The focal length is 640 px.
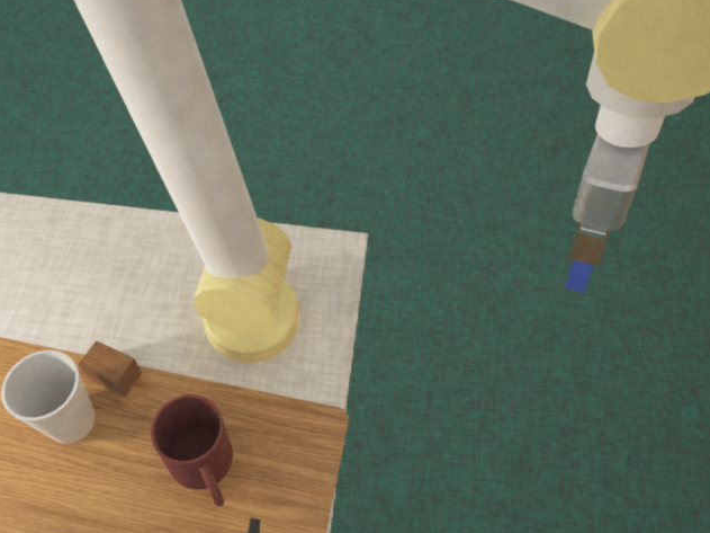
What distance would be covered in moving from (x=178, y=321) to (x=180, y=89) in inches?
15.66

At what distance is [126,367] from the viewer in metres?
0.723

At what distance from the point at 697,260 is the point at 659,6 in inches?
73.66

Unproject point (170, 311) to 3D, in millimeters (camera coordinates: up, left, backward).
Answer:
(-59, 241, -815)

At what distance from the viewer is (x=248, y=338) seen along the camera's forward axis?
0.759 metres

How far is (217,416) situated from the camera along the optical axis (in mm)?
664

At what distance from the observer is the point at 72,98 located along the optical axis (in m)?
2.344

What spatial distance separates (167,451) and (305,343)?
0.211 m

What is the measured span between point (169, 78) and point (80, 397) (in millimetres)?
372

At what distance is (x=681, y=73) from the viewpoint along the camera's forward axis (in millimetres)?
408

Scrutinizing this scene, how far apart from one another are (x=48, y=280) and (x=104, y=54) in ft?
1.560

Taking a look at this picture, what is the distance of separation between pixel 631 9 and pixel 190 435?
592mm

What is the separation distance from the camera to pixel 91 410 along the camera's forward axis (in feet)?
2.331

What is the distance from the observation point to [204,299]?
0.682 meters

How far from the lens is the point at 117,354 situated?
2.402ft

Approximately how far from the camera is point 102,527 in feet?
2.166

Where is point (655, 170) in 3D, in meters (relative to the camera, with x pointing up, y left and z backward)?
(0.321, -1.004, -2.241)

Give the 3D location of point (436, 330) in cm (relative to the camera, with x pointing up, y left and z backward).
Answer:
(-18.4, -22.8, -184.6)

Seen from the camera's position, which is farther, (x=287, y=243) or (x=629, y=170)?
(x=287, y=243)
